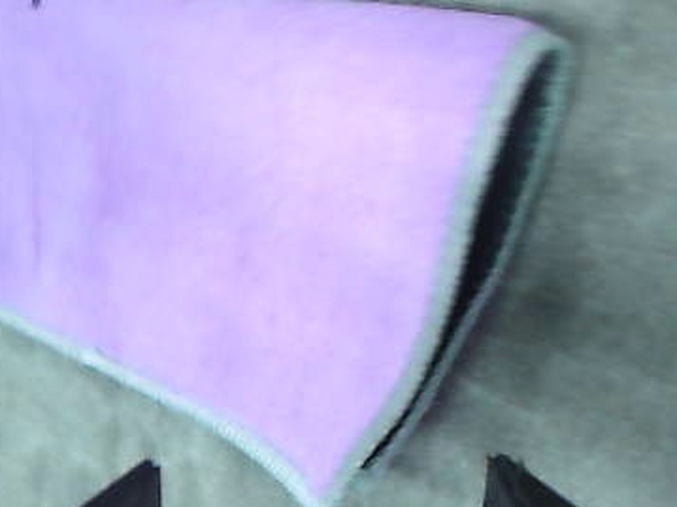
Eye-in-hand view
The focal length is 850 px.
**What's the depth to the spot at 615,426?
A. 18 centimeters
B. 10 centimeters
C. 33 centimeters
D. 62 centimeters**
A

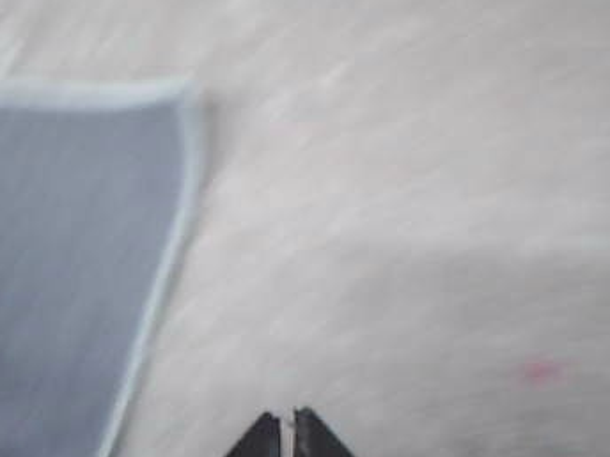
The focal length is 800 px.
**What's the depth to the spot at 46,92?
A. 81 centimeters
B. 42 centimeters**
B

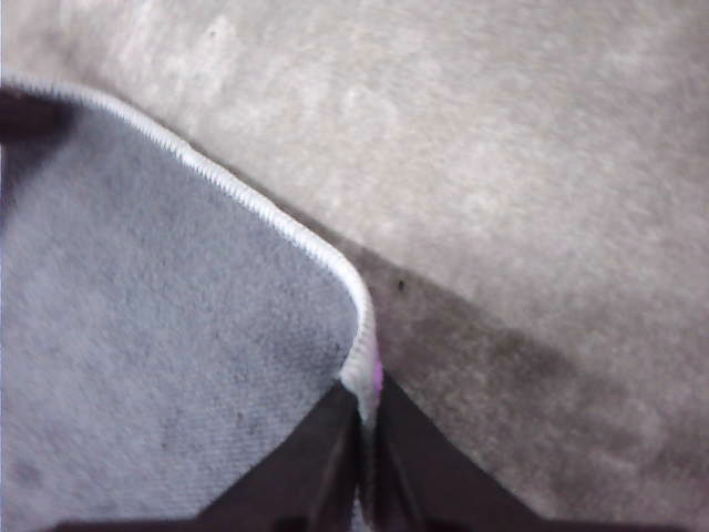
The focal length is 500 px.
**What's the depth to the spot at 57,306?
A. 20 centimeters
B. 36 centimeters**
A

